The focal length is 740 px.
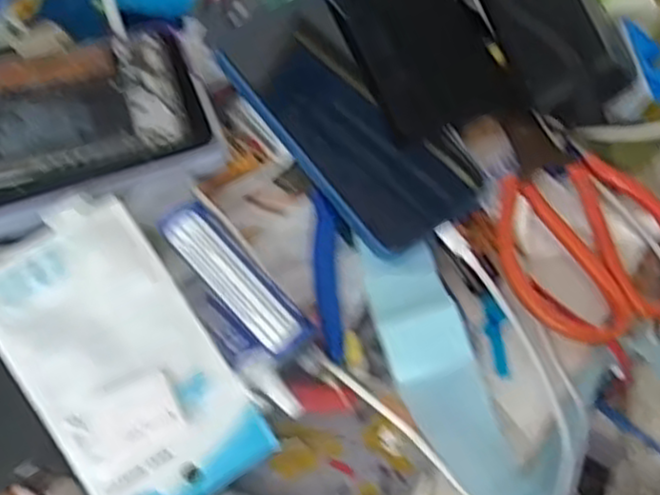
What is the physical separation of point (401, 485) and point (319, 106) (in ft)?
0.689

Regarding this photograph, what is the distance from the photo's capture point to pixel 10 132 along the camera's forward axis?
1.251 ft

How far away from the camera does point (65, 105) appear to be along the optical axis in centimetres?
39.1

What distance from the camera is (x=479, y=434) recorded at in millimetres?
359

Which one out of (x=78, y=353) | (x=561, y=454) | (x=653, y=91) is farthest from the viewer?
(x=653, y=91)

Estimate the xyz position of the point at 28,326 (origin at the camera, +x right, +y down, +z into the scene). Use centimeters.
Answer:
(-13.5, 3.5, 34.2)

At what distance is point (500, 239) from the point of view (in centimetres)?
40.3

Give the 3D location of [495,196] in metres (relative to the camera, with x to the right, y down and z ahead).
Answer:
(0.095, -0.029, 0.417)

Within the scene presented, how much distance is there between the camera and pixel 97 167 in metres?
0.381

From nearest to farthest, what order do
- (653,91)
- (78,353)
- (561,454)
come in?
(78,353) → (561,454) → (653,91)

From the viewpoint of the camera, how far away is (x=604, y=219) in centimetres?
41.4

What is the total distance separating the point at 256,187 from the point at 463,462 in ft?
0.602

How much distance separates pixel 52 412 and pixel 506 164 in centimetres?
27.9

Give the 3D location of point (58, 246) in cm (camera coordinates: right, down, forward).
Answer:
(-12.5, -0.1, 34.9)

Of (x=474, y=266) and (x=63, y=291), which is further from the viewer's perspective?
(x=474, y=266)

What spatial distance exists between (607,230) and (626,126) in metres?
0.072

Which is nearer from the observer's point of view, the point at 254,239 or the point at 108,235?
the point at 108,235

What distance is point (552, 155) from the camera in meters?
0.433

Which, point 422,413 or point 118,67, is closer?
point 422,413

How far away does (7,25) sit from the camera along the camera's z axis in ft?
1.489

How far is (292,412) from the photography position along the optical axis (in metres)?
0.350

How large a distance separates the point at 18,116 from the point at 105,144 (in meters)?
0.046

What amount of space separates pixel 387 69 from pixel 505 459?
22.4cm
